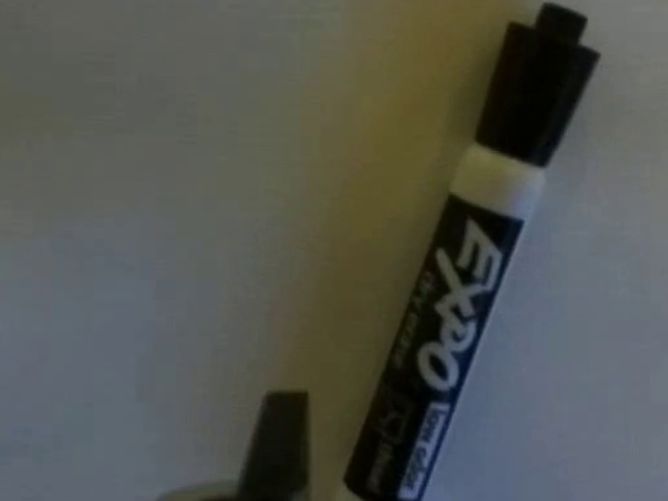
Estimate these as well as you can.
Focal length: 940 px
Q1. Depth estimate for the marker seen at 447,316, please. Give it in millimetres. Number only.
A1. 180

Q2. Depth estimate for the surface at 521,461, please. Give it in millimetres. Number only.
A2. 204

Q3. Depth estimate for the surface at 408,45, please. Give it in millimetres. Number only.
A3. 181

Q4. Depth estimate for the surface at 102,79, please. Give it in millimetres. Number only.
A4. 180

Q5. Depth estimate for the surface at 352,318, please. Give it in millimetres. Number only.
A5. 195

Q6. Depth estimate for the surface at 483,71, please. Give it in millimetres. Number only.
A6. 183

